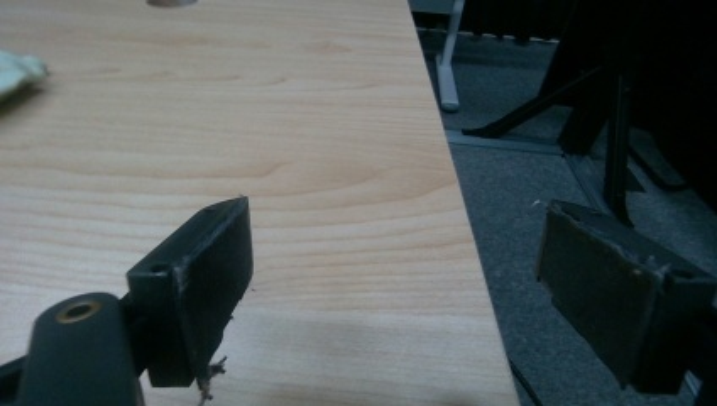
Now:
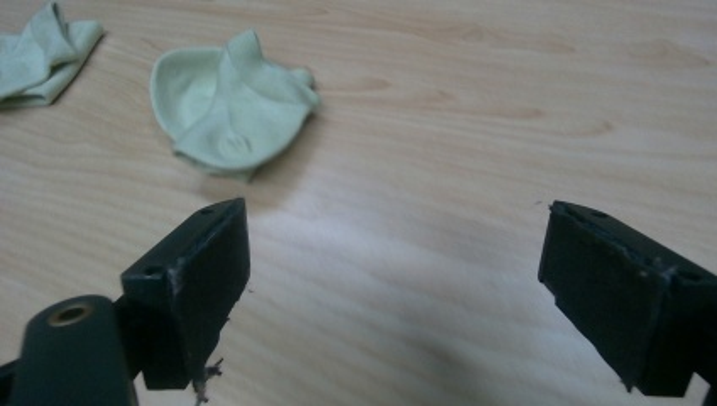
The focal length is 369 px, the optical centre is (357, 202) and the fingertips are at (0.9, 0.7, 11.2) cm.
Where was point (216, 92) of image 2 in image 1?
out of view
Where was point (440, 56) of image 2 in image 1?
[169, 53]
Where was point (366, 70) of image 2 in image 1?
[101, 63]
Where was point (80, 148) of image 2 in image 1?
out of view
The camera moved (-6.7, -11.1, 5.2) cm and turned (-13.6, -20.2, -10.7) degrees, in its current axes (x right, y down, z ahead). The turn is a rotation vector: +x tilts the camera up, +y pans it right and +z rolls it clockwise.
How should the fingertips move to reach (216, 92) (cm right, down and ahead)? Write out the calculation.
In image 1: out of view, so can't triangulate
Depth ≈ 20.2 cm
Right of the camera = (x - centre x) × depth / focal length = (216 - 357) × 20.2 / 369 = -7.7 cm
Down from the camera = (y - centre y) × depth / focal length = (92 - 202) × 20.2 / 369 = -6.0 cm
Offset = (right, down, depth) - fingertips = (-7.7, -6.0, 20.2) - (0.9, 0.7, 11.2) = (-8.6, -6.7, 9.0) cm
Between the fingers? no
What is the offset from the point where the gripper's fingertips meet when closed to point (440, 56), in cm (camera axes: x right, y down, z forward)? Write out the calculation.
In image 1: (169, 53)
Lens distortion: small
Without the rotation = (169, 53) rotated by (13.6, 20.2, 10.7) degrees = (337, -63)
Shift in y = -63 - 56 = -119 px
Pixels from centre = -63 - 202 = -265 px
Depth = (focal length × move down - pixels from centre × move ahead) / shift = (369 × (-11.1) - (-265) × 5.2) / (-119) = (-4095.9 - (-1378)) / (-119) = -2717.9 / (-119) = 22.8 cm
Right of the camera = (x - centre x) × depth / focal length = (440 - 357) × 22.8 / 369 = 5.1 cm
Down from the camera = (y - centre y) × depth / focal length = (56 - 202) × 22.8 / 369 = -9.0 cm
Offset = (right, down, depth) - fingertips = (5.1, -9.0, 22.8) - (0.9, 0.7, 11.2) = (4.2, -9.7, 11.6) cm
Between the fingers? no
